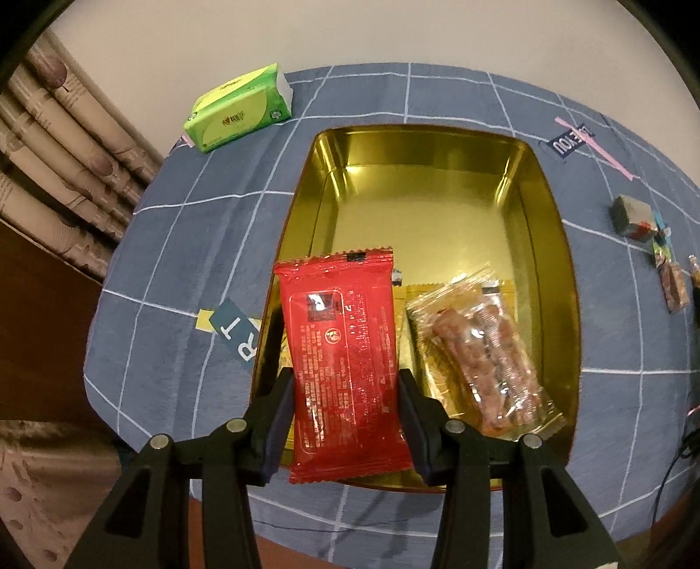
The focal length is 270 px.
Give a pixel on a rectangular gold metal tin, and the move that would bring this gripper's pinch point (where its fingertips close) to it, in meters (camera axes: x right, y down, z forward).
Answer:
(543,197), offset (0.141, -0.109, 0.012)

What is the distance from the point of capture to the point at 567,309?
0.391 ft

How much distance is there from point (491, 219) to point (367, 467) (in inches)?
7.62

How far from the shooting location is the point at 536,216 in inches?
6.27

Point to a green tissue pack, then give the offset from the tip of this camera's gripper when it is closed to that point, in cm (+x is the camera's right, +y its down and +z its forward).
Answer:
[239,107], offset (-12.8, -26.9, 11.3)

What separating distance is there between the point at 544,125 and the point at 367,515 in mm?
438

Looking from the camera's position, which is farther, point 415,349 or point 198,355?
point 198,355

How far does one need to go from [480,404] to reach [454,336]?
0.124 ft

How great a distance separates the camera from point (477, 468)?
54mm

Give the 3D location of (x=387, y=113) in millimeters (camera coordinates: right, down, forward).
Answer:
(48, -213, 248)

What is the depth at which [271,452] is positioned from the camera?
7.1cm

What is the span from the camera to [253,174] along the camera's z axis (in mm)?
252

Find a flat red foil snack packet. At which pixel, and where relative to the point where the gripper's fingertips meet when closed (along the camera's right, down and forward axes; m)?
[346, 363], offset (0.001, -0.009, -0.021)

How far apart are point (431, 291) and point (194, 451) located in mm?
143

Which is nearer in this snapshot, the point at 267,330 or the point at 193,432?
the point at 267,330

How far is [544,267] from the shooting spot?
5.98 inches

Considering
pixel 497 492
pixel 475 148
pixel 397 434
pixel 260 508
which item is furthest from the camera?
pixel 475 148

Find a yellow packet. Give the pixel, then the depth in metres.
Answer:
[431,298], 0.152 metres

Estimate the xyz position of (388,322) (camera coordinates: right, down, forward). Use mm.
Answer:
(18, 9, 111)

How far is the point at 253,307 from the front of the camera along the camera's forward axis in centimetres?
19.9

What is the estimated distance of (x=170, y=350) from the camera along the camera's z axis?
0.21 meters
